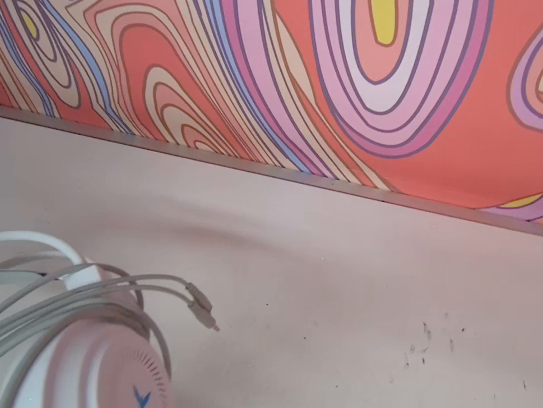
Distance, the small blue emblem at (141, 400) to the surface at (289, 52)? Estimated: 0.368 m.
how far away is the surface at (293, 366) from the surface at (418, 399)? roughly 0.123 m
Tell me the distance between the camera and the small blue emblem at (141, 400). Around 0.210 m.
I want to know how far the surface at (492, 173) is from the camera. The depth is 0.427 m.
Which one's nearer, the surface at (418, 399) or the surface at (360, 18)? Pretty sure it's the surface at (418, 399).
